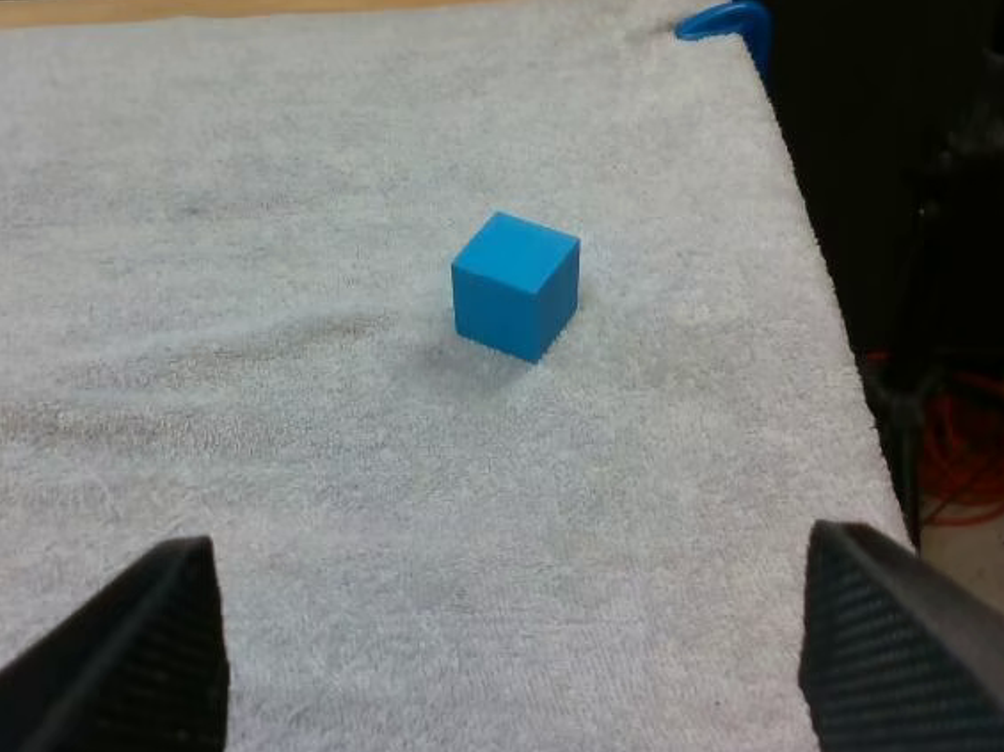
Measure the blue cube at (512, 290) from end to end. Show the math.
Actual size: about 5.4 cm
Edge pixels: (492, 347), (536, 223)
Size in the image = sqrt((536 - 492)^2 + (347 - 223)^2) = 132 px
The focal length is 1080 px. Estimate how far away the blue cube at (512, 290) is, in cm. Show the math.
Depth = focal length * actual size / size in the image = 1080 * 5.4 / 132 = 44.2 cm
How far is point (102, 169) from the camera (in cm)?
54.8
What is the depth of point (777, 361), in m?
0.433
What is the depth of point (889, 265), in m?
1.144
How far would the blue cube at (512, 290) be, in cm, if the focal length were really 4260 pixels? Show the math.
Depth = focal length * actual size / size in the image = 4260 * 5.4 / 132 = 174.3 cm
